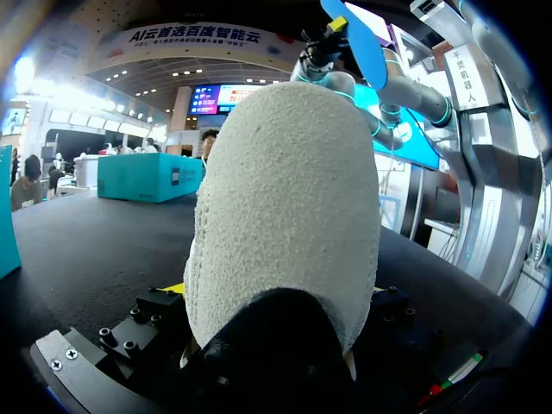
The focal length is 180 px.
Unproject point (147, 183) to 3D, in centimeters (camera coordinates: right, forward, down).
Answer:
(-34.8, 41.1, -7.7)

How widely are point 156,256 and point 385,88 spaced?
1.930 ft

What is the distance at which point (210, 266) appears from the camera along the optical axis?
0.162 ft

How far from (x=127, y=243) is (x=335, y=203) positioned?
0.260m

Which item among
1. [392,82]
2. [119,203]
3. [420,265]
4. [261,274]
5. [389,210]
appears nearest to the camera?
[261,274]

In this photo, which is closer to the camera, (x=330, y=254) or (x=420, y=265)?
(x=330, y=254)

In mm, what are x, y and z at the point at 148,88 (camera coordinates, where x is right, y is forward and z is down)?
(-4882, 4590, -4780)

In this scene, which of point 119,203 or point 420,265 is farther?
point 119,203

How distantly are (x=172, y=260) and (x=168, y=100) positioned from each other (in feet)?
24.984

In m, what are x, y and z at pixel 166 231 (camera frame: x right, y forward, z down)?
(-0.173, 0.257, 0.032)

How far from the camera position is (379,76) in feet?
0.759

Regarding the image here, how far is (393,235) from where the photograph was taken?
0.372 m

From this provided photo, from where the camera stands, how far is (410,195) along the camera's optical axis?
158.8cm

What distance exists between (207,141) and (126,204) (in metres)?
1.287

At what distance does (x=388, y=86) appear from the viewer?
12.58 inches

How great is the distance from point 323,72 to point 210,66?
6648 mm

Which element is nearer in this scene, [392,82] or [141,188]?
[392,82]

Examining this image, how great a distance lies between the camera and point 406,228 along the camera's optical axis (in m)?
1.652

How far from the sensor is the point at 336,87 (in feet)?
1.454

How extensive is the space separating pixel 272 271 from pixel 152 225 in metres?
0.309

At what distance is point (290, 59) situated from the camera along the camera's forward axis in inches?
161.52

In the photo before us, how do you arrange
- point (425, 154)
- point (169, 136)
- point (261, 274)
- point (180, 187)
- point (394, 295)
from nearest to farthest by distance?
point (261, 274)
point (394, 295)
point (180, 187)
point (425, 154)
point (169, 136)

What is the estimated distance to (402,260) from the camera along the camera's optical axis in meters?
0.235
